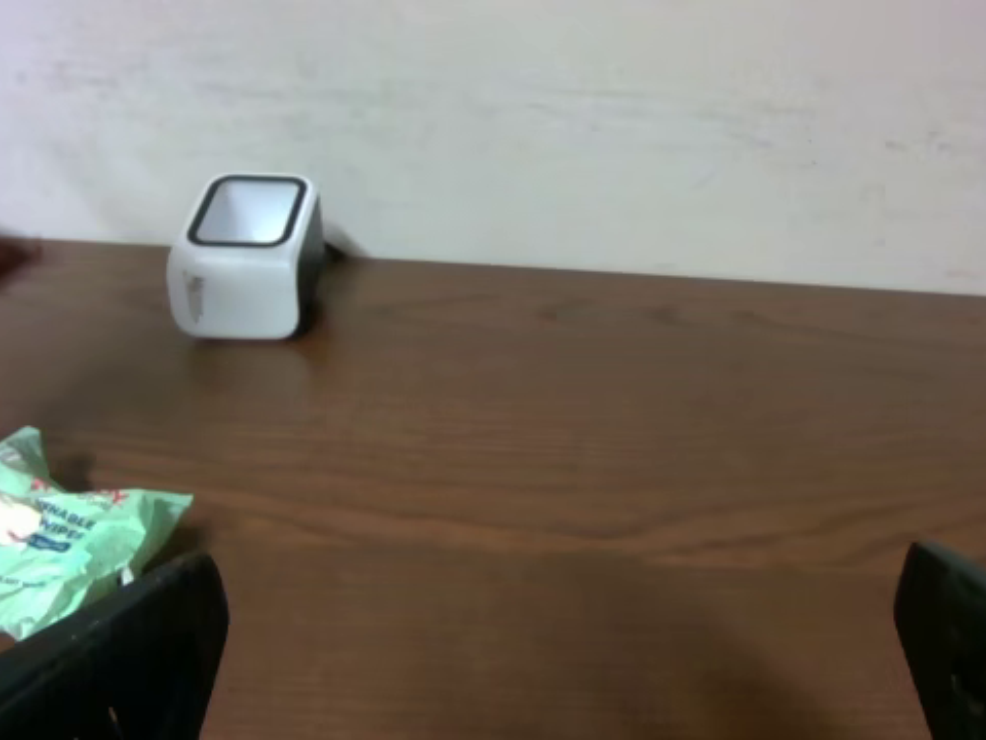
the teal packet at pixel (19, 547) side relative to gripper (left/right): Left.
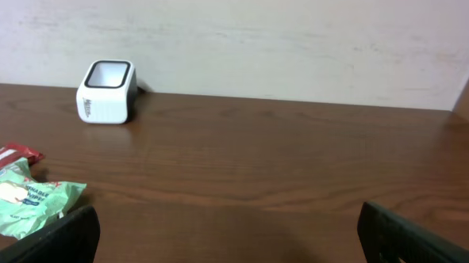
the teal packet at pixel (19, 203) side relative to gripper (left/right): Left.
